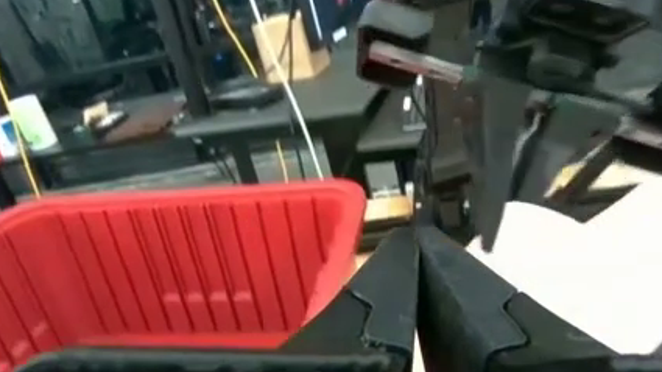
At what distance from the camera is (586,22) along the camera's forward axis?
20.4 centimetres

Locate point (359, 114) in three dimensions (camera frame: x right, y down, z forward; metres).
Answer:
(0.059, -0.147, 1.027)

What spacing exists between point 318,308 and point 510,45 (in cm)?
23.5

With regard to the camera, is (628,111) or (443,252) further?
(628,111)

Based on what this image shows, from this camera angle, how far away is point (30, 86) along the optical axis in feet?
12.472

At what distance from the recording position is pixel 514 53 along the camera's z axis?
0.235m

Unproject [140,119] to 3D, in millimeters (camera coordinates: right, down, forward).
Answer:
(-812, -290, 2215)

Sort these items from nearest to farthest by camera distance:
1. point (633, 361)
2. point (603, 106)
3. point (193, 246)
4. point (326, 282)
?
point (633, 361) < point (603, 106) < point (326, 282) < point (193, 246)

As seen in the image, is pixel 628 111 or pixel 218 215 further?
pixel 218 215

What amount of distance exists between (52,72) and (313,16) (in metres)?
3.521

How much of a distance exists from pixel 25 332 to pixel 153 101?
2.006 m

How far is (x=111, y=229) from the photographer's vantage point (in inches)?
24.91

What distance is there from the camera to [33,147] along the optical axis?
2.195 meters

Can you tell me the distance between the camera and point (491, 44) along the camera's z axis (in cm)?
23.8

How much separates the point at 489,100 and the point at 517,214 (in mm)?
55

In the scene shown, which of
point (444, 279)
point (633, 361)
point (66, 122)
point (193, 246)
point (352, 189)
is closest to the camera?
point (633, 361)

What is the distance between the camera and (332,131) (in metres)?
1.058

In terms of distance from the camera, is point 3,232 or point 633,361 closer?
point 633,361

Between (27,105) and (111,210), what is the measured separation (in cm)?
183.8

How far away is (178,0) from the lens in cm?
110.7

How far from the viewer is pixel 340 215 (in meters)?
0.559

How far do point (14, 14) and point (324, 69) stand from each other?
3.232 m

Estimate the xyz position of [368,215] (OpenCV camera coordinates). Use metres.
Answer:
(0.067, 0.051, 0.886)
